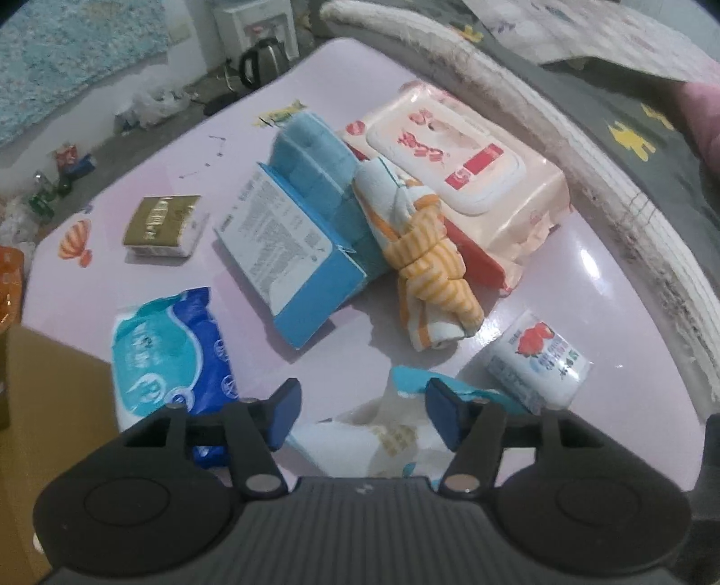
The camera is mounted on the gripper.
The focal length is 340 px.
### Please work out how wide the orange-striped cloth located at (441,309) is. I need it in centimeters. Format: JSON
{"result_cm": 4.0}

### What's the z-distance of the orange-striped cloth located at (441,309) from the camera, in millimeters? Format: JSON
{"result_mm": 196}

